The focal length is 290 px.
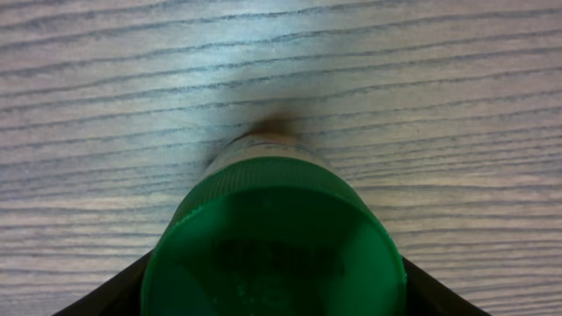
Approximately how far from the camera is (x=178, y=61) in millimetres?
134

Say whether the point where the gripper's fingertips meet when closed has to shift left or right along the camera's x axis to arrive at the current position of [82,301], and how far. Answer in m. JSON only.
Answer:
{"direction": "left", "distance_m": 0.041}

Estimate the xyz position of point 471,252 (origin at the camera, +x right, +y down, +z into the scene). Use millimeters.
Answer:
(115, 57, 169)

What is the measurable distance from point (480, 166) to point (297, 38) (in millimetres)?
123

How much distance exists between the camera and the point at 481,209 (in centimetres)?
16.3

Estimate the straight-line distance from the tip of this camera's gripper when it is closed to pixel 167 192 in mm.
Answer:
79

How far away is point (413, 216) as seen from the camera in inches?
6.33

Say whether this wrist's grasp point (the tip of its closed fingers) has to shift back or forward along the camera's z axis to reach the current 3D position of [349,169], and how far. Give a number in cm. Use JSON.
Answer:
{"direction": "forward", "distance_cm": 5.7}

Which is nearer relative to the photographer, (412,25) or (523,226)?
(412,25)

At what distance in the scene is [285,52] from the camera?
137mm

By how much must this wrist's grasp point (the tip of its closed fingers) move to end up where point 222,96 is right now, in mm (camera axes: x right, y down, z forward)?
(-27, -64, 44)

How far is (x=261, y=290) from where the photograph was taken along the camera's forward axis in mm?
67

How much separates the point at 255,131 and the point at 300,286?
9.0 centimetres

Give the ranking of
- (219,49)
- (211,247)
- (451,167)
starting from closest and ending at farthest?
(211,247), (219,49), (451,167)

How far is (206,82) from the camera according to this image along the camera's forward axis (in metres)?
0.137

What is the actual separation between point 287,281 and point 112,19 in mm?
135

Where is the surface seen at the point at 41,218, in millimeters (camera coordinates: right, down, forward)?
(-122, 32, 145)

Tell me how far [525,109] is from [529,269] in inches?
3.94

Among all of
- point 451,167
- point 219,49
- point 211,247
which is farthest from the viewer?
point 451,167

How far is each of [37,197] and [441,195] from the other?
0.703ft

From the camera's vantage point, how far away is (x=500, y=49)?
0.474 feet

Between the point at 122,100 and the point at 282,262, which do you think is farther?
the point at 122,100

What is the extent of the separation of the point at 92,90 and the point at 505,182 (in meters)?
0.224

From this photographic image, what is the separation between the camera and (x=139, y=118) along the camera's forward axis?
0.138 metres

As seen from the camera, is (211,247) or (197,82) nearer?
(211,247)

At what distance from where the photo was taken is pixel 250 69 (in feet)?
0.451

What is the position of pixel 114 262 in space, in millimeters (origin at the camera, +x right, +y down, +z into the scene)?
(-89, 58, 153)
